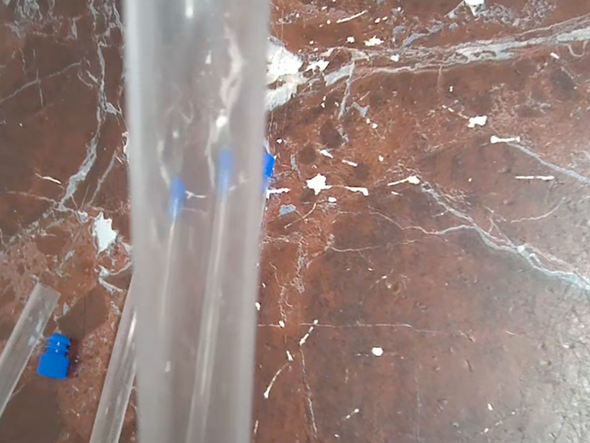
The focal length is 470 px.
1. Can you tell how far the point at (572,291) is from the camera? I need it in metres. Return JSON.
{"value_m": 0.234}
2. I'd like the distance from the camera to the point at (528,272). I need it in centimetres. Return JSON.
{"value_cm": 23.7}
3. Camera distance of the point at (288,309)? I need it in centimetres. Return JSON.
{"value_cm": 24.0}
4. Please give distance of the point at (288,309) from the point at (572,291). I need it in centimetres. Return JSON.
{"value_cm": 12.3}
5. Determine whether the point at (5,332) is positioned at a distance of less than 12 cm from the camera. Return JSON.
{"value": false}
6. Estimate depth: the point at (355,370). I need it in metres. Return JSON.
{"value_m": 0.231}
